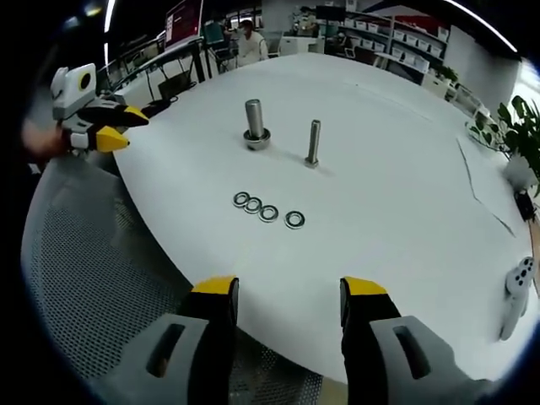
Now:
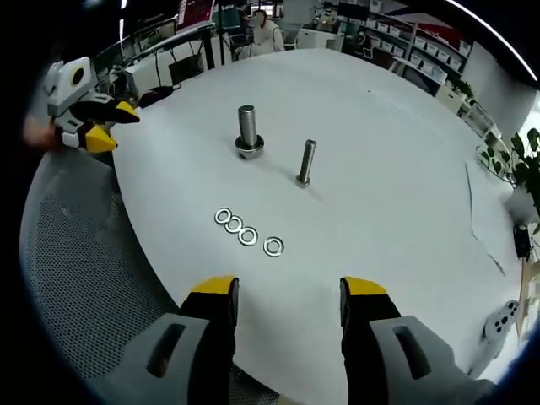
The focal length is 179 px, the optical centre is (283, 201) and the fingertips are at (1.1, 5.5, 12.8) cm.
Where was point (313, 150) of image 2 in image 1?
[319, 129]
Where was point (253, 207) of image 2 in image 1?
[269, 188]
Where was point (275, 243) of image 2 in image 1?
[296, 217]
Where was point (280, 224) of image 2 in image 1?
[298, 201]
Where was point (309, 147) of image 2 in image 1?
[315, 127]
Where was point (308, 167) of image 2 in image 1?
[315, 147]
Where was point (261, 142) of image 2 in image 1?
[267, 133]
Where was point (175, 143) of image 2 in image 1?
[183, 144]
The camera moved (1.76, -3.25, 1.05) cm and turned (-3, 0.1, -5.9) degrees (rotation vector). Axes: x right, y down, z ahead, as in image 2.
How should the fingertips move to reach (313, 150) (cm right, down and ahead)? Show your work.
In image 1: (319, 129)
Lens distortion: too large to triangulate
Estimated depth ≈ 16.1 cm
Right of the camera ≈ 2.8 cm
Down from the camera ≈ -4.7 cm
From the fingertips = (right, down, depth) − fingertips = (2.8, -4.7, 16.1) − (1.1, 5.5, 12.8) = (1.7, -10.2, 3.3) cm
Would closing now pinch that exact spot? no
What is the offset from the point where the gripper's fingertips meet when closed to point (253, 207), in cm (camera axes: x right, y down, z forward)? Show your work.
In image 1: (269, 188)
Lens distortion: small
Without the rotation = (269, 188) rotated by (3, -0.1, 5.9) degrees = (271, 177)
Parallax in y = 177 − 207 = -30 px
Pixels from centre = 177 − 201 = -24 px
Depth = (focal length × move down − pixels from centre × move ahead) ÷ parallax = (179 × (-3.25) − (-24) × 1.05) ÷ (-30) = (-581.75 − (-25.2)) ÷ (-30) = -556.55 ÷ (-30) = 18.6 cm
Right of the camera = (x − centre x) × depth ÷ focal length = (253 − 283) × 18.6 ÷ 179 = -3.1 cm
Down from the camera = (y − centre y) × depth ÷ focal length = (207 − 201) × 18.6 ÷ 179 = 0.6 cm
From the fingertips = (right, down, depth) − fingertips = (-3.1, 0.6, 18.6) − (1.1, 5.5, 12.8) = (-4.2, -4.9, 5.8) cm
Would closing now pinch that exact spot? no
